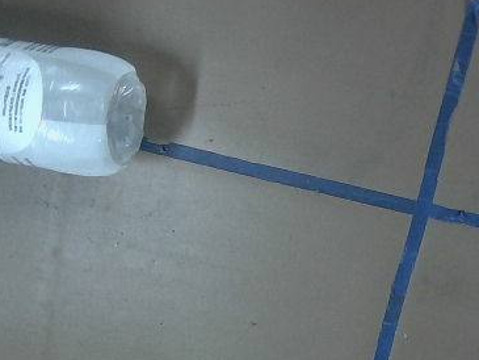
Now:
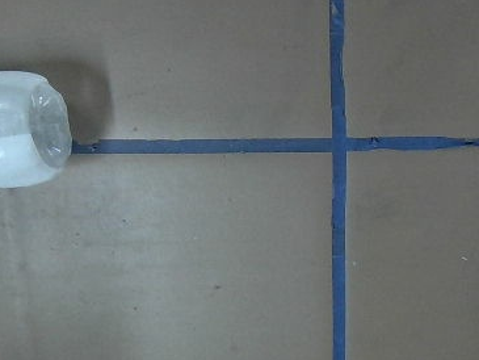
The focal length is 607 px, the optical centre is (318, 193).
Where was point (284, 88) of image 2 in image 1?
[379, 136]
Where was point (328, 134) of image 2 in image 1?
[414, 196]
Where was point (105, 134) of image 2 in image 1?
[178, 138]
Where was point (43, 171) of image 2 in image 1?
[107, 166]
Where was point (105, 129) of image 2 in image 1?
[180, 133]
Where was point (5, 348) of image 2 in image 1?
[17, 330]
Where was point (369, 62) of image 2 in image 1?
[478, 130]
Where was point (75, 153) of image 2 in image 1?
[142, 150]
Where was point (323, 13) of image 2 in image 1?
[442, 68]
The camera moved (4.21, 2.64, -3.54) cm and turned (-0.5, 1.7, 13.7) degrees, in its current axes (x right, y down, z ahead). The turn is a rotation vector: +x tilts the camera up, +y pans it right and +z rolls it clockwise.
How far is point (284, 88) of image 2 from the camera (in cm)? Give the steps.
Same point in image 1: (379, 136)
Lens distortion: small
Corrected for the turn = (379, 136) rotated by (0.5, -1.7, -13.7) degrees = (345, 120)
Parallax in x = 345 − 284 = 61 px
Pixels from centre = 345 − 318 = 27 px
Depth = (focal length × move right − pixels from centre × move ahead) ÷ parallax = (607 × 4.21 − 27 × (-3.54)) ÷ 61 = (2555.47 − (-95.58)) ÷ 61 = 2651.05 ÷ 61 = 43.5 cm
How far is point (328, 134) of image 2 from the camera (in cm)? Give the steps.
Same point in image 1: (414, 196)
Lens distortion: small
Corrected for the turn = (414, 196) rotated by (0.5, -1.7, -13.7) degrees = (393, 170)
Parallax in x = 393 − 328 = 65 px
Pixels from centre = 393 − 318 = 75 px
Depth = (focal length × move right − pixels from centre × move ahead) ÷ parallax = (607 × 4.21 − 75 × (-3.54)) ÷ 65 = (2555.47 − (-265.5)) ÷ 65 = 2820.97 ÷ 65 = 43.4 cm
